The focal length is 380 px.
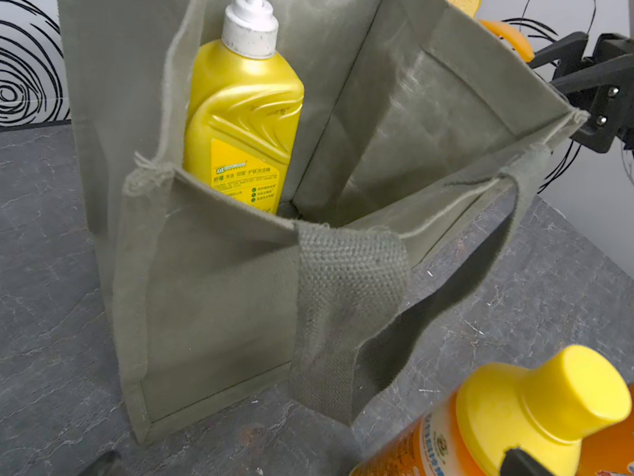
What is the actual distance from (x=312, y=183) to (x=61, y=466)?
0.33 metres

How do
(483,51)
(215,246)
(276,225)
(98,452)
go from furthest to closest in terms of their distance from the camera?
(98,452) → (483,51) → (215,246) → (276,225)

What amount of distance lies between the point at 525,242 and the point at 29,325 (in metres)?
0.64

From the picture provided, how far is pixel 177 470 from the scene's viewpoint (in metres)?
0.29

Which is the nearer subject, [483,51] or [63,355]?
[483,51]

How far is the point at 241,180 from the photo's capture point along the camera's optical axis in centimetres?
30.4

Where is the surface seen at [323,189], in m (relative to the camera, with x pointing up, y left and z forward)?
(0.049, -0.007, 0.424)

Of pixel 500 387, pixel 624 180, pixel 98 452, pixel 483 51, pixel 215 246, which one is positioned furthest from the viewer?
pixel 624 180

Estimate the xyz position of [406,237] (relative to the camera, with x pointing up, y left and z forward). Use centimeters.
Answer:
(0.0, -3.3, 14.2)

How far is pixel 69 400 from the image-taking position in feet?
0.99

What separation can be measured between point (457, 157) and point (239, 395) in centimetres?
25.2

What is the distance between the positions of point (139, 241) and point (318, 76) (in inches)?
11.29

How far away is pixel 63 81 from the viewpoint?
50.4cm

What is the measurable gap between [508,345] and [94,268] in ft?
1.54

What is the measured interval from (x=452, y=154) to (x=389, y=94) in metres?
0.07

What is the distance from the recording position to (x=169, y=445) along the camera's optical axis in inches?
11.80

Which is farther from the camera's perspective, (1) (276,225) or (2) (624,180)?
(2) (624,180)

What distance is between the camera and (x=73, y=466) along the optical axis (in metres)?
0.28

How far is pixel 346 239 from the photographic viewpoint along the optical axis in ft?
0.40

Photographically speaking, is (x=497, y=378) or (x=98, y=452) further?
(x=98, y=452)

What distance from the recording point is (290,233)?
124 millimetres

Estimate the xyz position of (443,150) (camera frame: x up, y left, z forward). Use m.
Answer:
(0.059, -0.093, 0.282)

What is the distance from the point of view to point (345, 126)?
0.38 m
